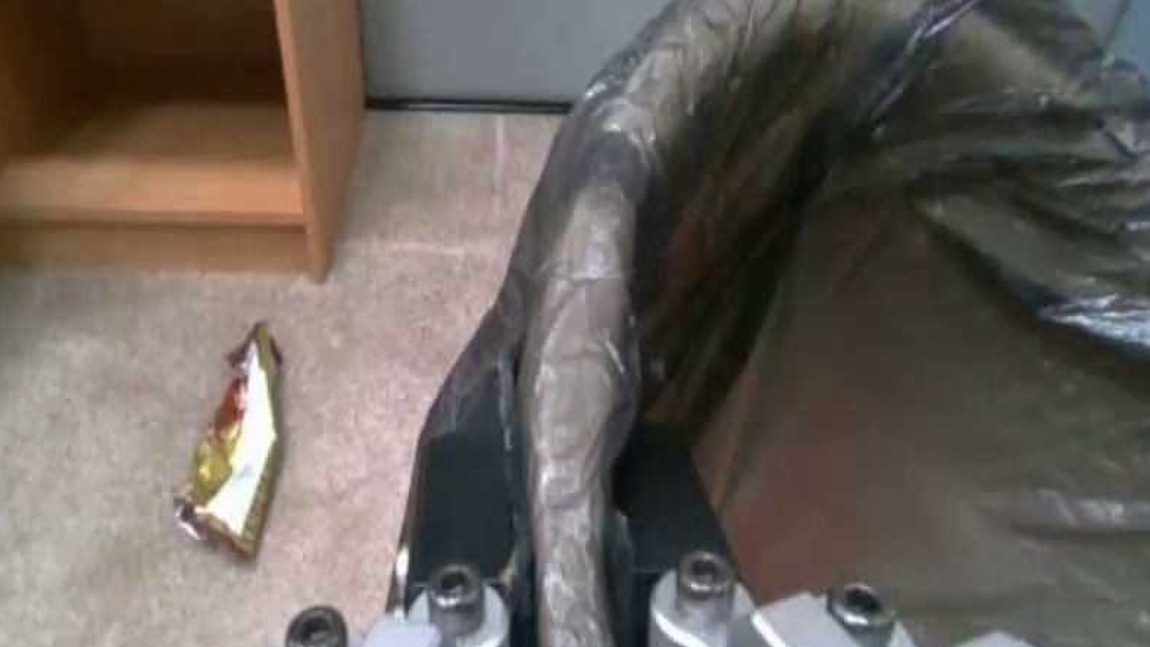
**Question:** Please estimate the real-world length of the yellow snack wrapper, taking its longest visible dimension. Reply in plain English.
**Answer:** The longest measurement of the yellow snack wrapper is around 19 centimetres.

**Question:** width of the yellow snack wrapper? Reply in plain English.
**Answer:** The real width of the yellow snack wrapper is roughly 7 centimetres.

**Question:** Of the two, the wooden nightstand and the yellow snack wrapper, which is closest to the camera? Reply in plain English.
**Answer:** The nearer to the camera, of the wooden nightstand and the yellow snack wrapper, is the yellow snack wrapper.

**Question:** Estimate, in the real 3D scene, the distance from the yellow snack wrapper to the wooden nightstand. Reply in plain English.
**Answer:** The distance separating the yellow snack wrapper and the wooden nightstand is roughly 55 centimetres.

